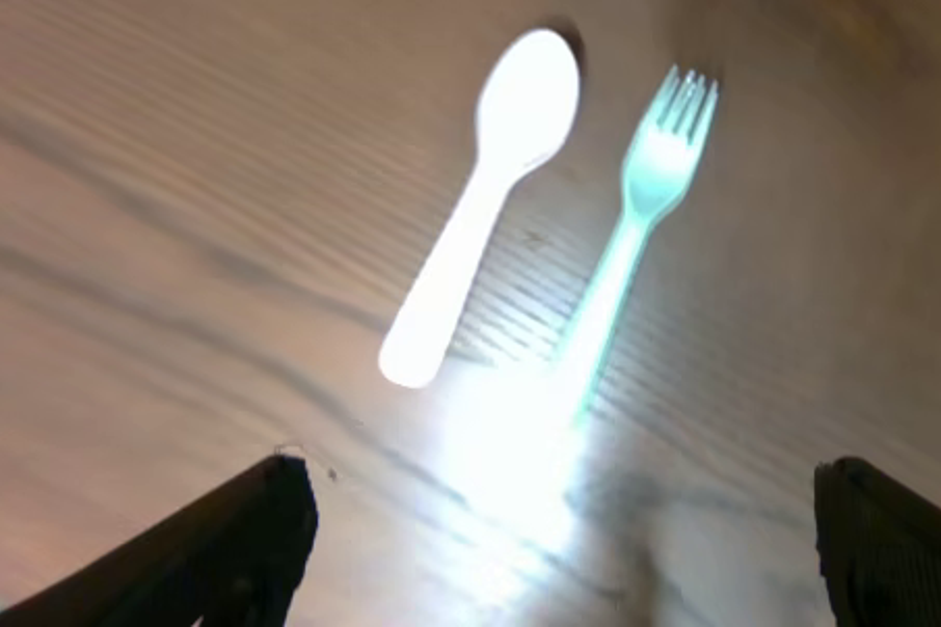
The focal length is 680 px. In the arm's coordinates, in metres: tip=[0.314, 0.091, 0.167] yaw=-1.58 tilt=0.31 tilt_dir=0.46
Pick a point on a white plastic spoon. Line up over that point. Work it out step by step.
White plastic spoon: at (532, 88)
Where the gripper would land: (617, 255)
Gap right in the picture ≈ -0.034 m
Gap up in the picture ≈ 0.066 m
Picture right, in the arm's axes = (cos(yaw), sin(yaw)) = (cos(-1.58), sin(-1.58)) = (-0.009, -1.000)
Picture up, in the arm's axes = (-sin(yaw), cos(yaw)) = (1.000, -0.009)
Move = gap right × picture right + gap up × picture up = -0.034 × (-0.009, -1.000) + 0.066 × (1.000, -0.009) = (0.066, 0.033) m
Target = tip + move = (0.314, 0.091) + (0.066, 0.033) = (0.380, 0.124) m
Length of the move = √(0.066² + 0.033²) = 0.074 m
Lined up before moving (within 0.02 m)? 0.074 ≥ 0.02, so no
